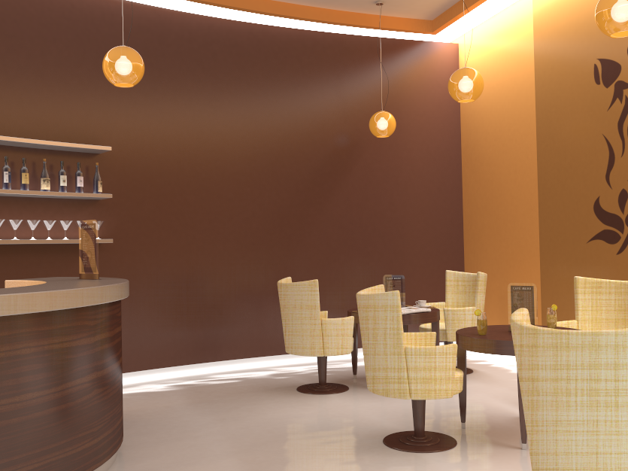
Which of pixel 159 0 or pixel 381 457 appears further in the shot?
pixel 159 0

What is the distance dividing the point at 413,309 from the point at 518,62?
3.05 m

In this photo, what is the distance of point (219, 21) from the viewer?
721 centimetres

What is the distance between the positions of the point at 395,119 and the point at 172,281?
3303 mm

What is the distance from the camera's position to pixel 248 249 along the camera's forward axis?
24.0ft

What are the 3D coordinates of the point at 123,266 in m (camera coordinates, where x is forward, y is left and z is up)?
(6.54, 1.87, -0.31)

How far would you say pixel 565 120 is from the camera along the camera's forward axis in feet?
21.1

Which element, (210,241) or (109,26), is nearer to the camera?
(109,26)

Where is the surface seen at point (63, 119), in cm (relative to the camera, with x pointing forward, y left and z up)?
(619, 234, 108)

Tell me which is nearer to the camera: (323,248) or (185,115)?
(185,115)

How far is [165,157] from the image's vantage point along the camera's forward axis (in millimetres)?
6836

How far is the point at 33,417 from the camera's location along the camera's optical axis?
3.24 metres

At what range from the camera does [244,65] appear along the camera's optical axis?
7.34 meters

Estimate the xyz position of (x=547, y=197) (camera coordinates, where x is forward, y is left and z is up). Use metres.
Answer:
(6.72, -2.34, 0.38)

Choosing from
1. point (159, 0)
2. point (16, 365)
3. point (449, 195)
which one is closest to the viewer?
point (16, 365)

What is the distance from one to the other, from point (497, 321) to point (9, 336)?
18.7 feet

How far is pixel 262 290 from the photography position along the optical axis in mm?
7363

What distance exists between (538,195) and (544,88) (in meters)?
1.07

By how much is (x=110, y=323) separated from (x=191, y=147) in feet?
11.2

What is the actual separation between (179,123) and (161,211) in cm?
95

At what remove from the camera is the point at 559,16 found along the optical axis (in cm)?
649

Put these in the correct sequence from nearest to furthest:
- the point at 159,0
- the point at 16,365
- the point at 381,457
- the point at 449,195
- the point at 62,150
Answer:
the point at 16,365, the point at 381,457, the point at 62,150, the point at 159,0, the point at 449,195

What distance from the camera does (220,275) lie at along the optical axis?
23.4 ft
